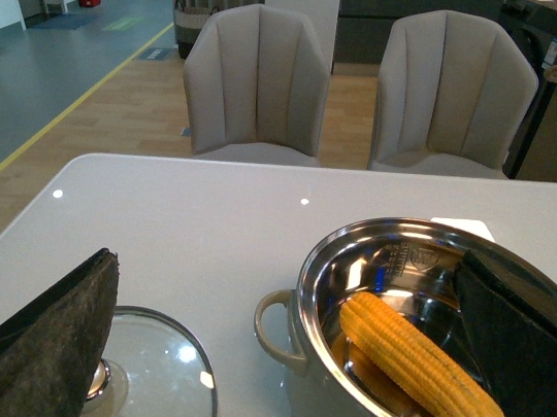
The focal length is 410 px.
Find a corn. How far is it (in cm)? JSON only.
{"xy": [403, 352], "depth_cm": 36.8}
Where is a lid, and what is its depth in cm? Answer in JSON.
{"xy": [162, 359], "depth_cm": 45.7}
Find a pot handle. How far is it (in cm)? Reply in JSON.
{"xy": [295, 360], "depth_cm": 32.5}
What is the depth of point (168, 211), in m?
0.704
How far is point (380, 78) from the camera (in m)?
1.307
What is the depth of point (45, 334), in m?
0.070
